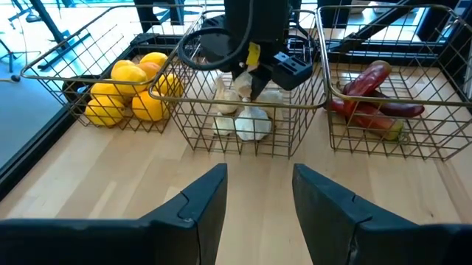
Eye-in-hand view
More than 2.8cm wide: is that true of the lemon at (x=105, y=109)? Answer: yes
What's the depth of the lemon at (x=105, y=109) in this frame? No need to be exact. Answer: The camera is separated from the lemon at (x=105, y=109) by 41cm.
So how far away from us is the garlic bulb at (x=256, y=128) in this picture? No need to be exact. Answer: The range from the camera to the garlic bulb at (x=256, y=128) is 37cm.
